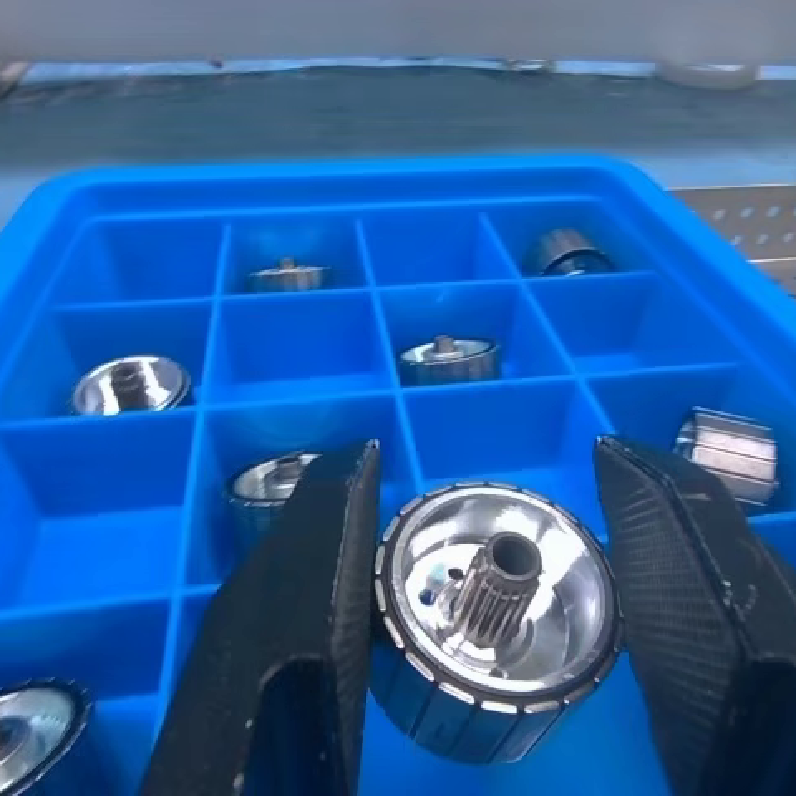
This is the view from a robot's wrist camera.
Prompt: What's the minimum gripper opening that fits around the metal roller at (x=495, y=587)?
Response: I'd say 0.036 metres.

